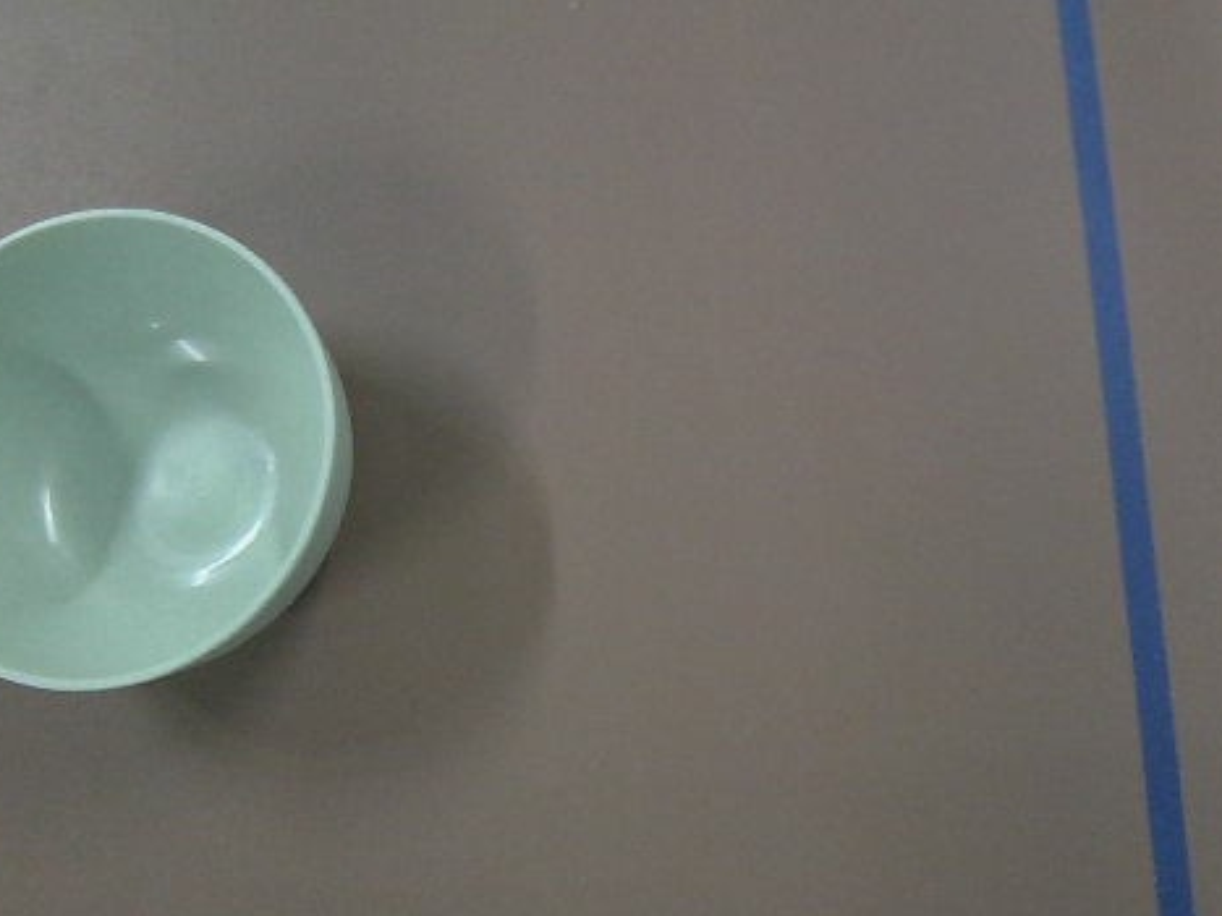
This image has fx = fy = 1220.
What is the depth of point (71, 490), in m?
0.374
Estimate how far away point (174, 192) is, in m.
0.400
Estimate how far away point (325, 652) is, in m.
0.373
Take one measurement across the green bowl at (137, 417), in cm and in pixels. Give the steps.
Physical size ~ 13.1 cm
Opposite edges: (134, 210), (134, 681)
Apparent size = 681 - 210 = 471 px
